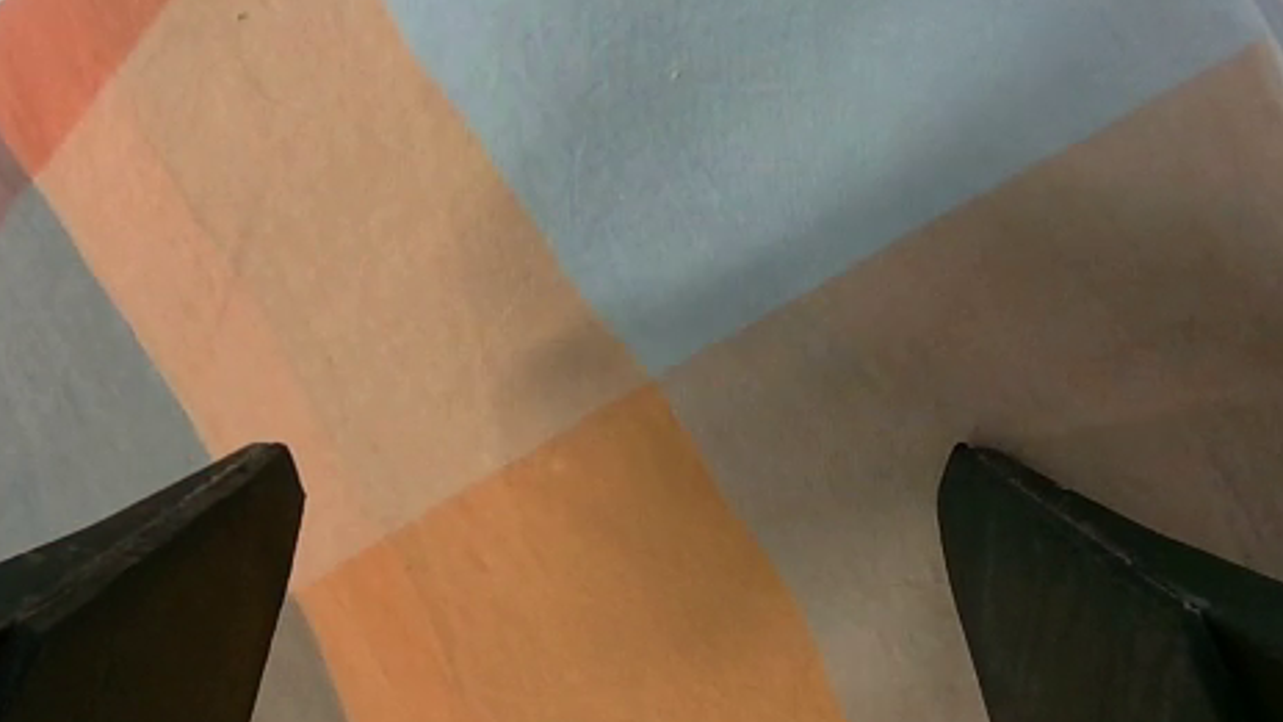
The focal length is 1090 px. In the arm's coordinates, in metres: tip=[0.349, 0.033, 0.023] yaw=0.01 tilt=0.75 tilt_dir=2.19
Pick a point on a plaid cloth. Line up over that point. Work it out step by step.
Plaid cloth: at (615, 100)
Going straight down, the gripper lands at: (682, 422)
Error right in the picture ≈ -0.012 m
Error up in the picture ≈ 0.047 m
Picture right, in the arm's axes = (cos(yaw), sin(yaw)) = (cos(0.01), sin(0.01)) = (1.000, 0.010)
Picture up, in the arm's axes = (-sin(yaw), cos(yaw)) = (-0.010, 1.000)
Move = error right · picture right + error up · picture up = -0.012 · (1.000, 0.010) + 0.047 · (-0.010, 1.000) = (-0.012, 0.047) m
Target = tip + move = (0.349, 0.033) + (-0.012, 0.047) = (0.337, 0.080) m
Length of the move = √((-0.012)² + 0.047²) = 0.049 m
Lined up already (within 0.02 m)? 0.049 ≥ 0.02, so no
